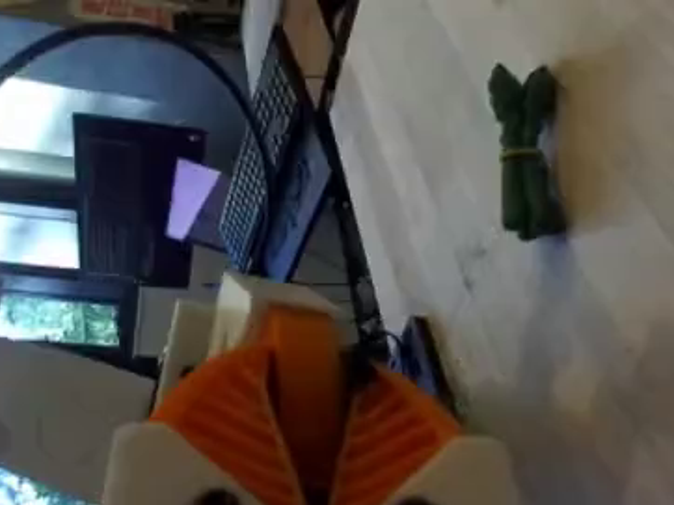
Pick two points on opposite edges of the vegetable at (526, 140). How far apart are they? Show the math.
Actual size ≈ 8.7 cm
Endpoints: (522, 81), (533, 239)
Size in the image = √((533 − 522)² + (239 − 81)²) = 158 px
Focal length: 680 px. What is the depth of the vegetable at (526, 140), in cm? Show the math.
Depth = focal length × actual size ÷ size in the image = 680 × 8.7 ÷ 158 = 37.4 cm
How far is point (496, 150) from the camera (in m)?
0.428
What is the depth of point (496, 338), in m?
0.409
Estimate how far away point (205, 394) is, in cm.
17.3
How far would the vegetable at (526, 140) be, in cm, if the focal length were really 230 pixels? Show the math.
Depth = focal length × actual size ÷ size in the image = 230 × 8.7 ÷ 158 = 12.7 cm
